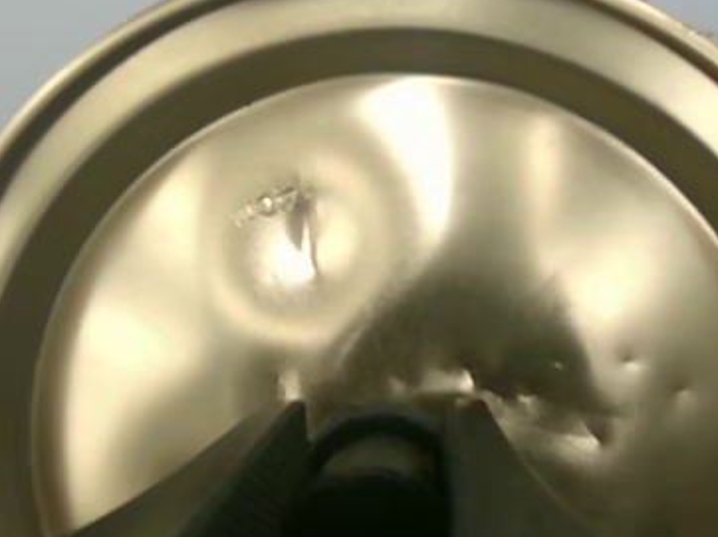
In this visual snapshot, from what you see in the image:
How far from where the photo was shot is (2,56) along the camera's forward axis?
480 millimetres

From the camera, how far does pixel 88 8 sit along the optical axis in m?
0.467

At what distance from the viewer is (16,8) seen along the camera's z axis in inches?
18.69

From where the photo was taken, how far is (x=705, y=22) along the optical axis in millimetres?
397
